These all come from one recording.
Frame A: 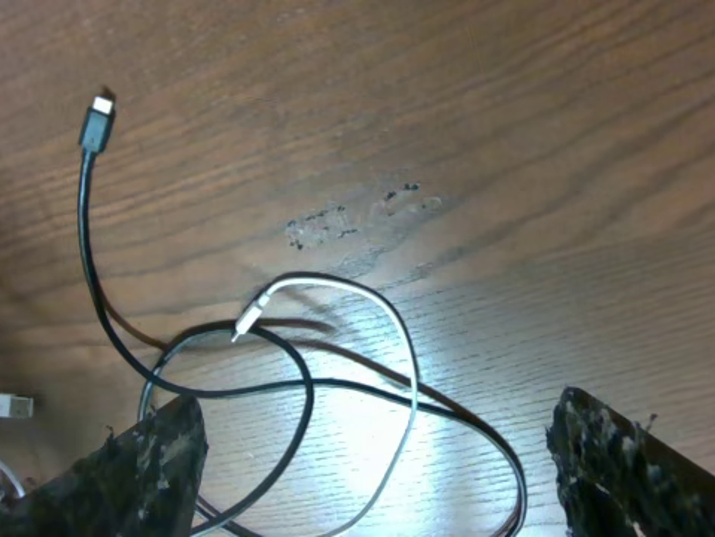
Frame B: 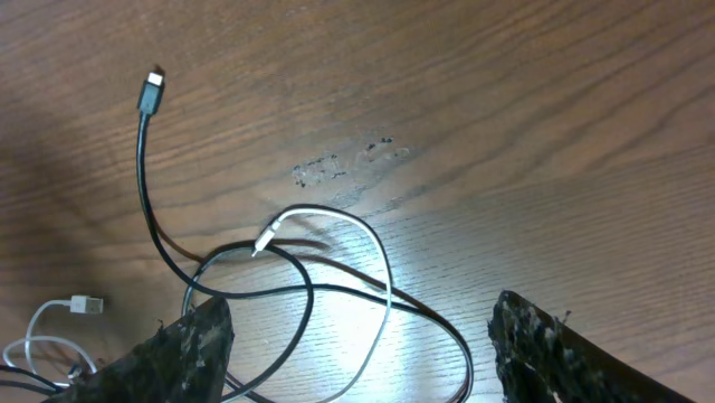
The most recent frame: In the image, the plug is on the left.
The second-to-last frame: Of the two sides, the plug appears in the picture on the left.
